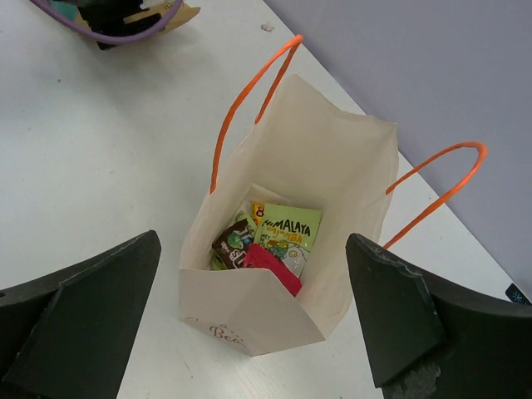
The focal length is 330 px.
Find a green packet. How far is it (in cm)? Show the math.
Pixel: (287, 232)
Opposite edges: (258, 227), (312, 245)
Apparent size = √((312 - 258)² + (245 - 227)²) = 57 px
True size ≈ 8.2 cm
Depth = focal length × true size / apparent size = 330 × 8.2 / 57 = 47.5 cm
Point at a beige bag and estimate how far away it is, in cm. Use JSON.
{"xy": [317, 155], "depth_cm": 36.5}
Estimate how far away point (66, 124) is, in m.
0.512
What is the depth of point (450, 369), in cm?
6.8
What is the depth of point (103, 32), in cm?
47.4
